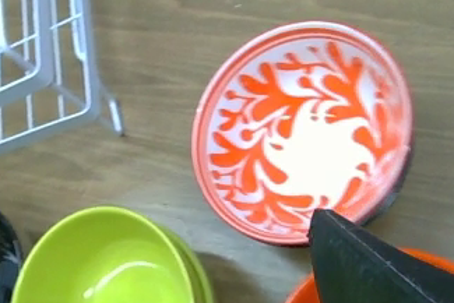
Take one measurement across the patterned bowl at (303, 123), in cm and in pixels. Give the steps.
Real size ≈ 11.2 cm
Edges: (195, 169), (408, 93)
Size in pixels = √((408 - 195)² + (169 - 93)²) = 226 px
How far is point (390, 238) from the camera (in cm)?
30.6
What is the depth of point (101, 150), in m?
0.41
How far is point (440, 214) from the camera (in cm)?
29.9
